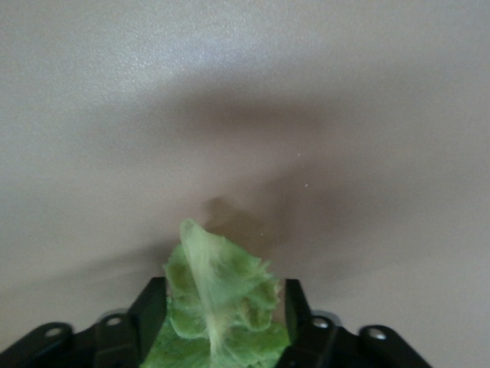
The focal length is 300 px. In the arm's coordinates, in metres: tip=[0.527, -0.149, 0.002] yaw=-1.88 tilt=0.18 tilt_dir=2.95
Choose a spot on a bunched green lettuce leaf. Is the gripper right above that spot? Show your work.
Bunched green lettuce leaf: pixel (217, 291)
Where the gripper would land: (227, 293)
Gap right in the image ≈ -0.004 m
Gap up in the image ≈ 0.016 m
Image right, in the arm's axes = (cos(yaw), sin(yaw)) = (cos(-1.88), sin(-1.88)) = (-0.304, -0.953)
Image up, in the arm's axes = (-sin(yaw), cos(yaw)) = (0.953, -0.304)
Move = gap right × image right + gap up × image up = -0.004 × (-0.304, -0.953) + 0.016 × (0.953, -0.304) = (0.016, -0.001) m
Goal = tip + move = (0.527, -0.149) + (0.016, -0.001) = (0.543, -0.150) m
Distance to move = √(0.016² + (-0.001)²) = 0.016 m
Lined up (within 0.02 m)? 0.016 < 0.02, so yes
